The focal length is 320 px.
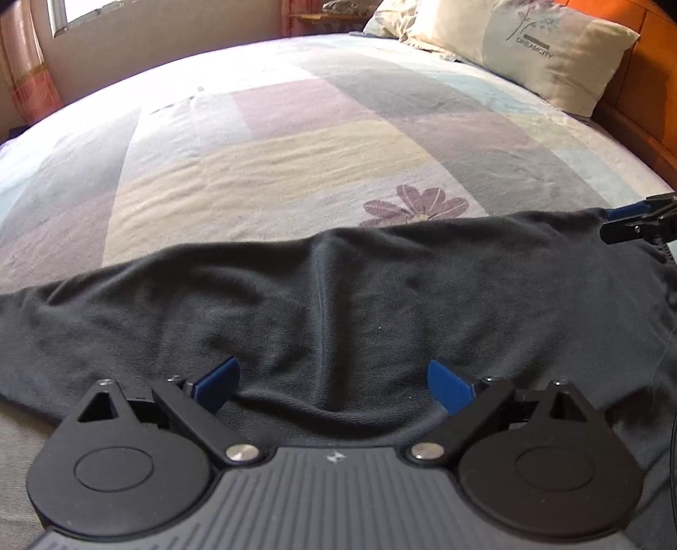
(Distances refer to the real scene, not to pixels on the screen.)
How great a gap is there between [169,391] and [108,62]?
235.6 centimetres

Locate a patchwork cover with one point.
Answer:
(295, 140)

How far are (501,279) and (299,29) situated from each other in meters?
2.140

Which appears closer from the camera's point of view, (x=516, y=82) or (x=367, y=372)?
(x=367, y=372)

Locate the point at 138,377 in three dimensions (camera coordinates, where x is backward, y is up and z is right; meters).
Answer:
(-0.159, -0.056, -0.119)

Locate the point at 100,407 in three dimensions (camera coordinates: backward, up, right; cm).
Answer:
(-7.1, -3.7, -7.1)

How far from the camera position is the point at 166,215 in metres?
0.254

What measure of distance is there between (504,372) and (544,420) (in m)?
0.116

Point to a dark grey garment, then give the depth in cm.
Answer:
[338, 305], 19.4 cm

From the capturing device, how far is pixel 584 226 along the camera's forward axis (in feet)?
0.821

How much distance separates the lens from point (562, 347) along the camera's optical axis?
176mm

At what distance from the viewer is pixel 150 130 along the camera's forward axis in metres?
0.381

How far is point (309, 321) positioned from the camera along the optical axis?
190mm

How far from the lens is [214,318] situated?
0.186 metres

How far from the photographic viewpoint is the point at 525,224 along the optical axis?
0.249m

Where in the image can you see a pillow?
(541, 46)

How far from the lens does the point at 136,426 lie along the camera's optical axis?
6.2 centimetres

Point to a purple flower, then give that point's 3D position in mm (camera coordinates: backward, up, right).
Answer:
(417,205), at (-270, 72, 74)

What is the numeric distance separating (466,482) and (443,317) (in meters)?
0.157

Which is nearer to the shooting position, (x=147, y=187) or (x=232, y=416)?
(x=232, y=416)

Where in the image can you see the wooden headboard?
(652, 97)

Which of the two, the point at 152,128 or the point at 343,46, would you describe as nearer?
the point at 152,128
